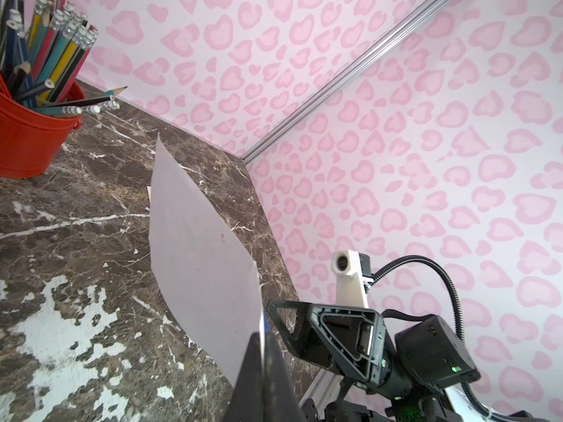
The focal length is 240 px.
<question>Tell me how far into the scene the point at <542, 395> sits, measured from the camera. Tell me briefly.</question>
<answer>Depth: 23.0 inches.</answer>
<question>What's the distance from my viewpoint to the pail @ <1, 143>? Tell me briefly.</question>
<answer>Its depth is about 9.3 inches.</answer>
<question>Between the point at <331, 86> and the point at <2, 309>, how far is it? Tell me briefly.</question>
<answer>Somewhere around 35.9 inches.</answer>
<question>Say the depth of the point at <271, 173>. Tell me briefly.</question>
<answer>Roughly 36.9 inches.</answer>
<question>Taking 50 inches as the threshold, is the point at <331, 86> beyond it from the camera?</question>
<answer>No.</answer>
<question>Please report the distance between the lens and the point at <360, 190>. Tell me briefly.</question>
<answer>Around 31.2 inches.</answer>
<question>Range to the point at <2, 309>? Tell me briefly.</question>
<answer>Estimated at 8.5 inches.</answer>
